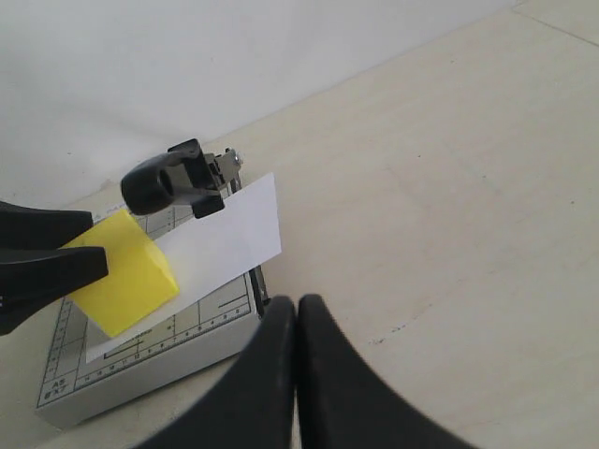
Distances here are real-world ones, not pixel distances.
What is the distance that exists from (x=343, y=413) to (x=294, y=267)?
1.078ft

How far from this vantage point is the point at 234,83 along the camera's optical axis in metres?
0.593

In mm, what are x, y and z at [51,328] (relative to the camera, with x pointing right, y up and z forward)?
(-241, -121, 455)

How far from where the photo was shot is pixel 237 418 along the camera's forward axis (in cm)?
6.6

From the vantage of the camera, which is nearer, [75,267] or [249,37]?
[75,267]

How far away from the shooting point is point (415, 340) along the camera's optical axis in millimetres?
306

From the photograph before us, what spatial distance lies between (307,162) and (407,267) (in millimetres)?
196

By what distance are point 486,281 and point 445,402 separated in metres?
0.090

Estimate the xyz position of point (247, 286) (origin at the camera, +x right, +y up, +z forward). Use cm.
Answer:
(-3.8, -6.1, 34.5)

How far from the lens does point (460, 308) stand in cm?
31.1

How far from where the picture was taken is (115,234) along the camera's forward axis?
1.152ft

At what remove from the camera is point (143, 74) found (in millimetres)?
563

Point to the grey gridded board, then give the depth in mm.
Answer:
[160,351], 329 mm

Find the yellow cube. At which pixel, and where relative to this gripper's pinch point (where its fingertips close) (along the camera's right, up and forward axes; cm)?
[126, 271], offset (-12.2, -1.6, 21.3)

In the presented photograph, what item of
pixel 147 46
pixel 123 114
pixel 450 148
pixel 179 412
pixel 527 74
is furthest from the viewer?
pixel 123 114

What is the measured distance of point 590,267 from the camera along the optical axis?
0.981 feet

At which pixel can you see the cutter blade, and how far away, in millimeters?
(173, 182), 207 millimeters

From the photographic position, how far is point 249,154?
0.567 metres

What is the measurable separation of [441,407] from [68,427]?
0.277 meters

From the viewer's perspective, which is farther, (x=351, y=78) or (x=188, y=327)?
(x=351, y=78)

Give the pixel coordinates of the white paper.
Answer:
(229,235)
